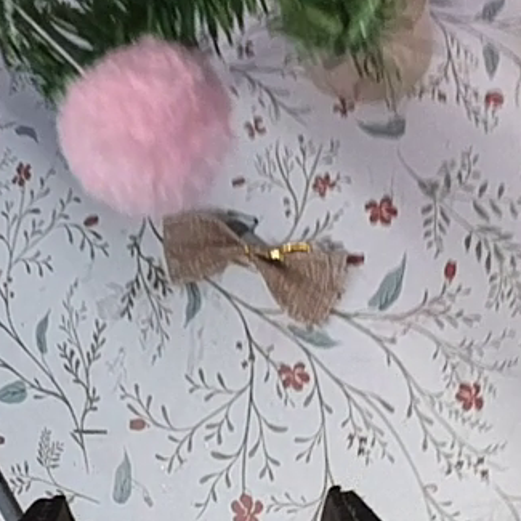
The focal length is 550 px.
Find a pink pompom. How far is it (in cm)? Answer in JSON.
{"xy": [146, 116], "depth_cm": 14.6}
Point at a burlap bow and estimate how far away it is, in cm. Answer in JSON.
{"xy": [303, 276], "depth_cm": 27.9}
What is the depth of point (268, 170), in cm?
30.8
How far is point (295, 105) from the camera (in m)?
0.314
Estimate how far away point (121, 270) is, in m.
0.328
